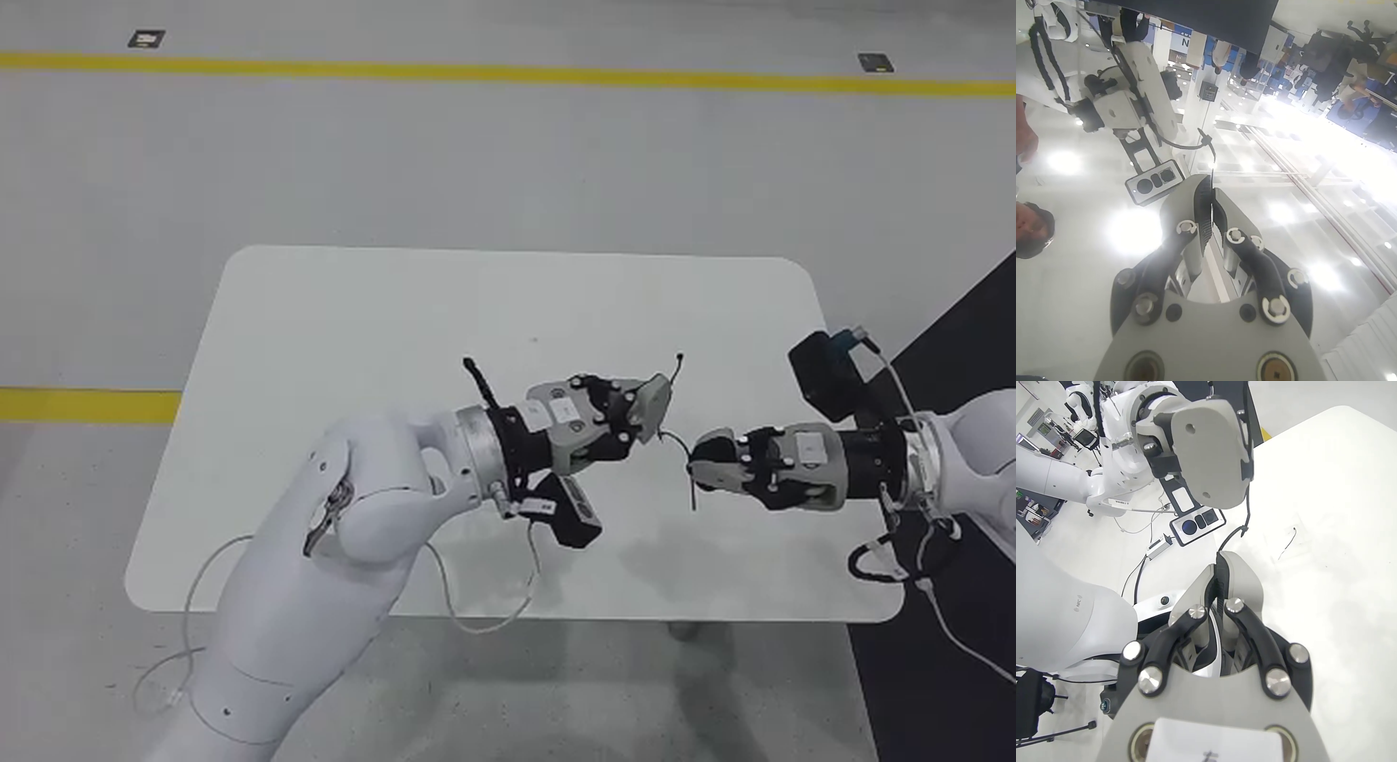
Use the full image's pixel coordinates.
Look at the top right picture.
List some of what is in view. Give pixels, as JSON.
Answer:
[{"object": "zip tie", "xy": [1209, 141]}]

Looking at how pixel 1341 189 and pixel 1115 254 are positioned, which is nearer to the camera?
pixel 1115 254

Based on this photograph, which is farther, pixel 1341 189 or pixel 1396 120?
pixel 1341 189

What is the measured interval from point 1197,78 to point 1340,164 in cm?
608.2

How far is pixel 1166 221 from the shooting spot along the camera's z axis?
95mm

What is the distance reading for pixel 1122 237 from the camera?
13.023 ft

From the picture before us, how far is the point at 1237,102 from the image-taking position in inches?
282.50

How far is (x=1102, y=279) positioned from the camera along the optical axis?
3234 millimetres

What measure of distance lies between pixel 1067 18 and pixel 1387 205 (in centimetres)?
831.2

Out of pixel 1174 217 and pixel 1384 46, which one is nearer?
pixel 1174 217

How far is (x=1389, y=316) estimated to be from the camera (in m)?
2.744

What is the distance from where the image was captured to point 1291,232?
15.803 feet

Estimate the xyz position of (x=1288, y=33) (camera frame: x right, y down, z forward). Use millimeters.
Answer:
(2168, -4159, 4313)

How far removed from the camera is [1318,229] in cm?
496.6

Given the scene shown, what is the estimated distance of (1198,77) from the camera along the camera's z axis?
6.202 m

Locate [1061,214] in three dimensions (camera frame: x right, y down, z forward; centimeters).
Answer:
(-319.0, 52.3, 382.9)

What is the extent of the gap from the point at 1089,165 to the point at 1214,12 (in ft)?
17.889

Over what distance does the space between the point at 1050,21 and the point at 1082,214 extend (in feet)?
11.720
